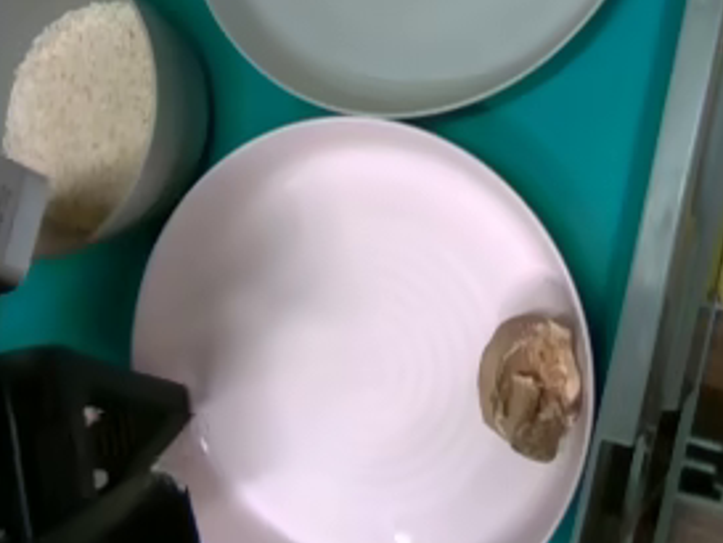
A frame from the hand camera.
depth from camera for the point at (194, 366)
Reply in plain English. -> The camera is separated from the point at (194, 366) by 0.368 m.
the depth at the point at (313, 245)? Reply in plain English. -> The point at (313, 245) is at a depth of 0.344 m.
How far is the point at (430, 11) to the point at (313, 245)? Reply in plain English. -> The real-world distance between the point at (430, 11) and the point at (313, 245) is approximately 0.100 m.
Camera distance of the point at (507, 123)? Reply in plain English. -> Looking through the camera, the point at (507, 123) is about 0.307 m away.
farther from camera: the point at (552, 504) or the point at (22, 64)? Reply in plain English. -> In terms of distance to the camera, between the point at (552, 504) and the point at (22, 64) the larger belongs to the point at (22, 64).
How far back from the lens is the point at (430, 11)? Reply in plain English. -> The z-distance from the camera to the point at (430, 11) is 0.316 m.
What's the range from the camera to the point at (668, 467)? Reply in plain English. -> In this image, the depth of the point at (668, 467) is roughly 0.271 m.
